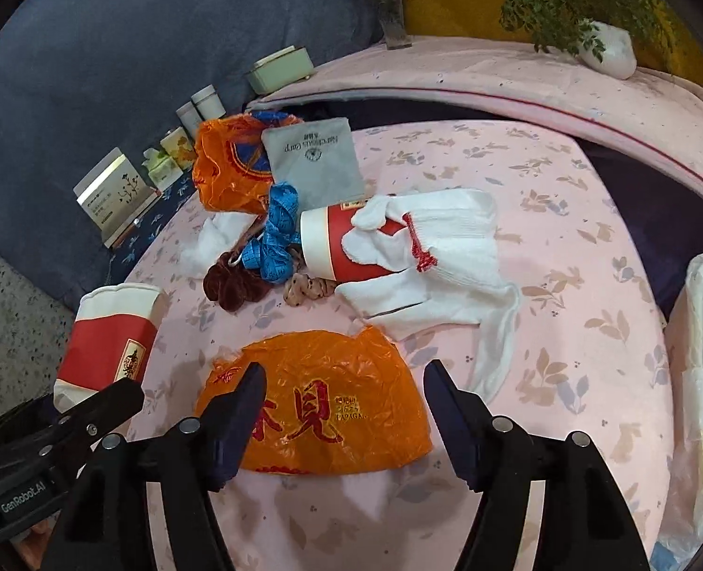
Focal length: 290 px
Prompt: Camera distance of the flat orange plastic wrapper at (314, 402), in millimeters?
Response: 138 mm

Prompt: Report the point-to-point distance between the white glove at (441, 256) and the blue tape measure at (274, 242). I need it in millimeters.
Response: 127 mm

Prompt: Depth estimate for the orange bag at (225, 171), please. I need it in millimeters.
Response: 190 mm

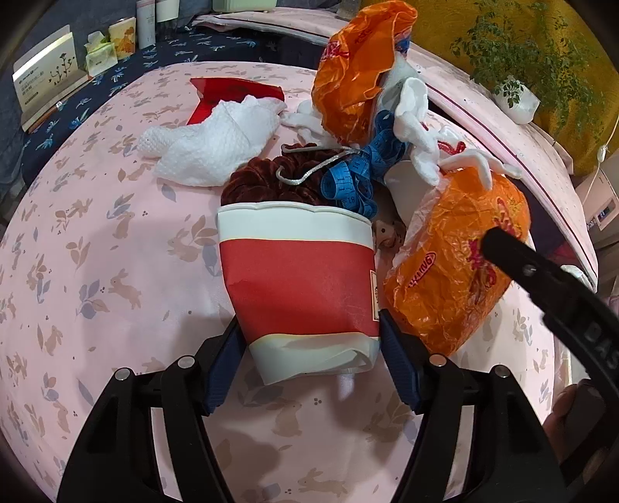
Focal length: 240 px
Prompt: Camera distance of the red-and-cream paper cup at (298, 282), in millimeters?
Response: 99 mm

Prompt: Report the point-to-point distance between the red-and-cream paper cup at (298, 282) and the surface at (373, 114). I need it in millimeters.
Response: 113 mm

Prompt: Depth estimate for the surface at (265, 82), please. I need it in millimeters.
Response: 248 mm

